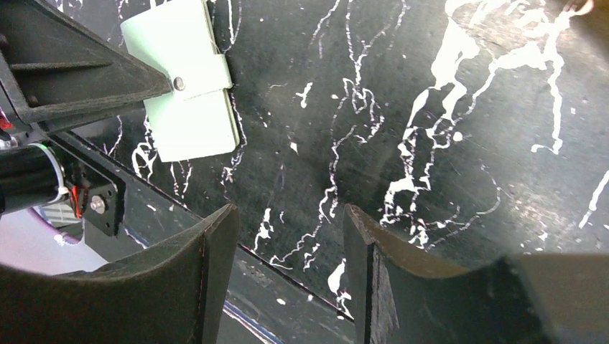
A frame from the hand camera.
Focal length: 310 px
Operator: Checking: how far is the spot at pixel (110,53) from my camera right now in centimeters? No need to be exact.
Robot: 18 centimetres
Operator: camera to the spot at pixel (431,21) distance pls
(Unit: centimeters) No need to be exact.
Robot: 15 centimetres
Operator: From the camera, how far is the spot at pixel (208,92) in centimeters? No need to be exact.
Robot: 21 centimetres
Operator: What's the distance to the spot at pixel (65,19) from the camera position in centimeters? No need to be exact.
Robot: 17 centimetres
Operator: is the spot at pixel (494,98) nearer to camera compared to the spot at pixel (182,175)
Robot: yes
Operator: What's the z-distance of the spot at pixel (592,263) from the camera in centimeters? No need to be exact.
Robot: 3 centimetres
